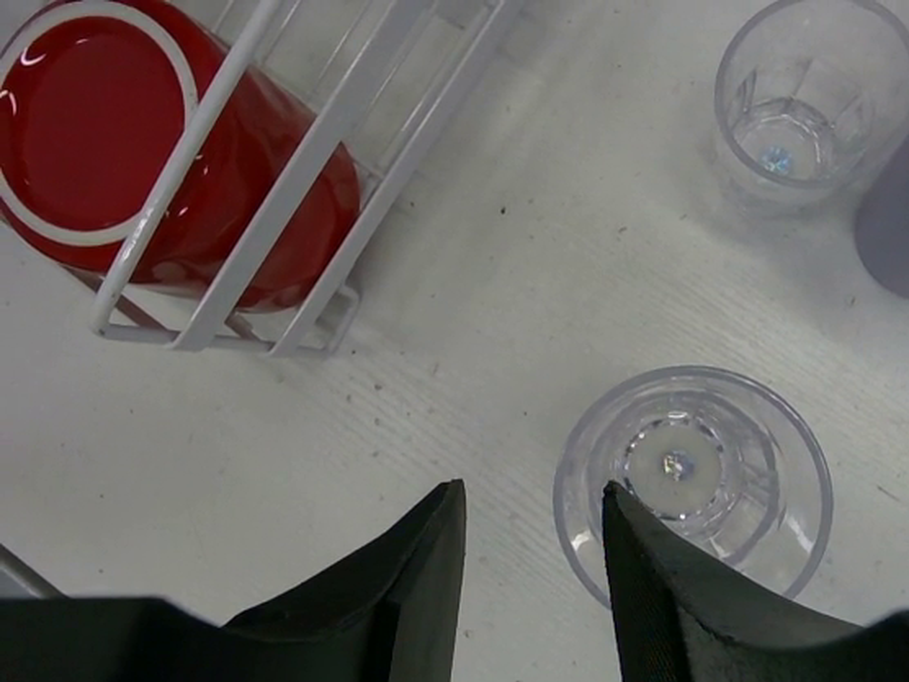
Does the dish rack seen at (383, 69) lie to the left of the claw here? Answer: yes
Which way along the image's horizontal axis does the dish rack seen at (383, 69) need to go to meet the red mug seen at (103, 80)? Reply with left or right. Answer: left
